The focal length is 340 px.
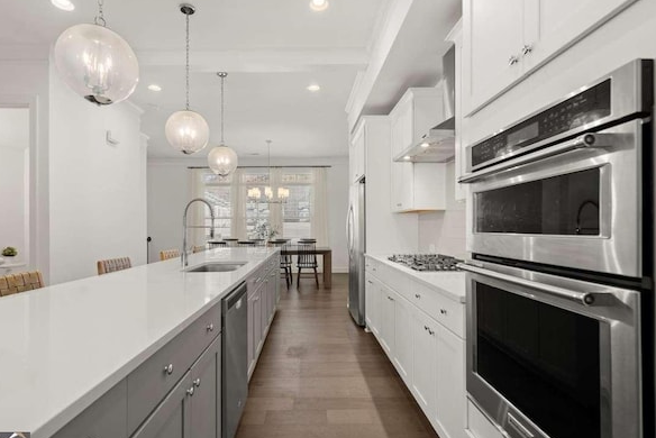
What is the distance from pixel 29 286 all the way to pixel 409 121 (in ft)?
10.3

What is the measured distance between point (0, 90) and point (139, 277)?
307 cm

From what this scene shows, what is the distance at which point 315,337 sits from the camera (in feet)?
12.2

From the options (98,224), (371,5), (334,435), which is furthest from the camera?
(98,224)

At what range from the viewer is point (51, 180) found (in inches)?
133

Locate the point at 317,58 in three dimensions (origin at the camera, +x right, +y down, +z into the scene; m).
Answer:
(-0.11, -1.71, 3.61)

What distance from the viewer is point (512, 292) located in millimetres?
1129

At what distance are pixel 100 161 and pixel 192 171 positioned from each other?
4.65 m

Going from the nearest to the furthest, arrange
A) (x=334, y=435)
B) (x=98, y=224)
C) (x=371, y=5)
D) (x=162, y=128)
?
(x=334, y=435) < (x=371, y=5) < (x=98, y=224) < (x=162, y=128)

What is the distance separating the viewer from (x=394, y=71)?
314 cm

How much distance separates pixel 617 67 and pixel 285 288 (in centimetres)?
645

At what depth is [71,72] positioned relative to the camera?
71.3 inches

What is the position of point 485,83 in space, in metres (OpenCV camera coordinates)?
(0.63, -0.54, 1.36)

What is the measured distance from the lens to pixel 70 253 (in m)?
3.65

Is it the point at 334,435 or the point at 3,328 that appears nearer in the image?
the point at 3,328

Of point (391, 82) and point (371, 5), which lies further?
point (391, 82)

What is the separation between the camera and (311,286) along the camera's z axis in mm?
6927

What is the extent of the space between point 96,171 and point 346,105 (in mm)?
3517

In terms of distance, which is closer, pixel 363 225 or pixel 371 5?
pixel 371 5

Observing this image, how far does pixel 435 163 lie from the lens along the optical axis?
3242 mm

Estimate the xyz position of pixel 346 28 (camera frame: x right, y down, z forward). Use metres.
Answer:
(0.17, -1.80, 3.21)

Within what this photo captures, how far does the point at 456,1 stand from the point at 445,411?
7.81 feet

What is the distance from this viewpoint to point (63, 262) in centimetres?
354
